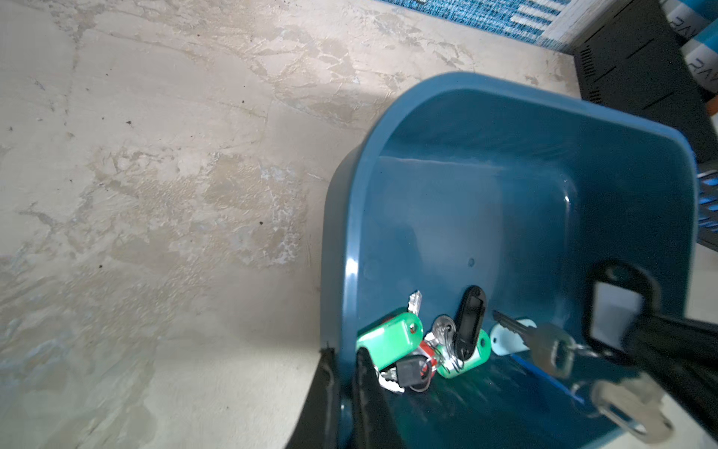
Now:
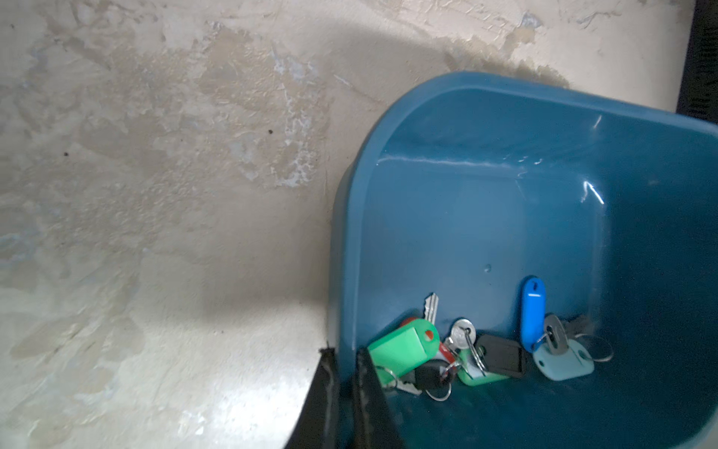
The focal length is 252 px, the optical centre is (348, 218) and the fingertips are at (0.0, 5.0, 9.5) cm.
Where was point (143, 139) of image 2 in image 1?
[161, 244]
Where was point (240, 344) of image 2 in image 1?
[244, 418]
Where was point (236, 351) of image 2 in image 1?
[241, 426]
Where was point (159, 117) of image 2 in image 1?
[174, 226]
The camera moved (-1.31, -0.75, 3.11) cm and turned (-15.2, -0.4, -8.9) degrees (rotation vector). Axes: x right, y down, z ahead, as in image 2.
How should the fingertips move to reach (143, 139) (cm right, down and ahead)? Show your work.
Same point in image 1: (161, 244)
Lens distortion: small
Corrected for the turn = (161, 244) rotated by (15.2, 0.4, 8.9) degrees = (163, 147)
Parallax in x = 163 - 143 = 20 px
Pixels from centre = 163 - 348 = -185 px
Depth = (focal length * move right - pixels from centre * move ahead) / parallax = (252 * (-1.31) - (-185) * 3.11) / 20 = (-330.12 - (-575.35)) / 20 = 245.23 / 20 = 12.3 cm
Right of the camera ≈ -10.0 cm
Down from the camera ≈ -3.6 cm
From the fingertips = (right, down, depth) - fingertips = (-10.0, -3.6, 12.3) - (0.0, 5.0, 9.5) = (-10.0, -8.6, 2.8) cm
Between the fingers? no
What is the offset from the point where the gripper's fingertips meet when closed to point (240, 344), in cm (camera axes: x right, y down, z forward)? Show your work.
Same point in image 1: (244, 418)
Lens distortion: small, but non-square pixels can throw off triangulation
Estimated depth ≈ 13.3 cm
Right of the camera ≈ -5.7 cm
Down from the camera ≈ 6.3 cm
From the fingertips = (right, down, depth) - fingertips = (-5.7, 6.3, 13.3) - (0.0, 5.0, 9.5) = (-5.7, 1.3, 3.8) cm
Between the fingers? no
